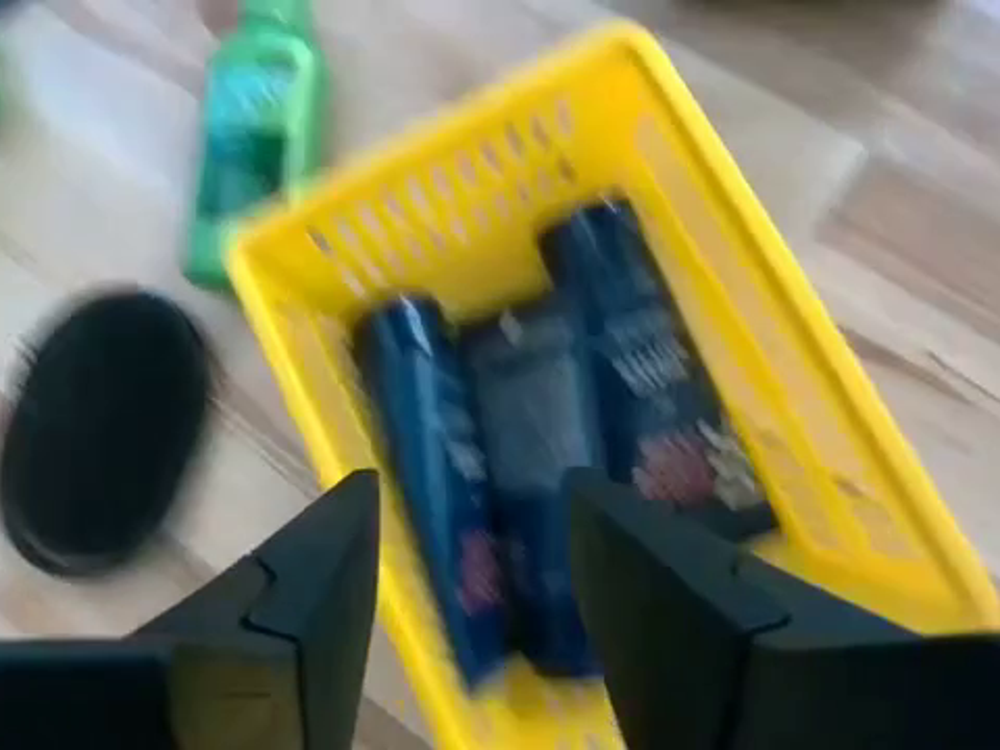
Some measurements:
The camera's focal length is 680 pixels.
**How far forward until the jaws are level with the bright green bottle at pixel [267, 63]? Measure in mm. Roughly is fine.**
130 mm

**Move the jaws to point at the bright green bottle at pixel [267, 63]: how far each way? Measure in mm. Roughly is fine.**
left 57 mm, up 73 mm

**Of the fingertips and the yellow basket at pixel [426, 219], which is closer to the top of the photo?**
the yellow basket at pixel [426, 219]

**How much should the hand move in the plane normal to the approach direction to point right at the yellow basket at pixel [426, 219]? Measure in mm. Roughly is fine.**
left 9 mm, up 31 mm

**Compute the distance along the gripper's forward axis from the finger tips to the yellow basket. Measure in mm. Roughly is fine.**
89 mm

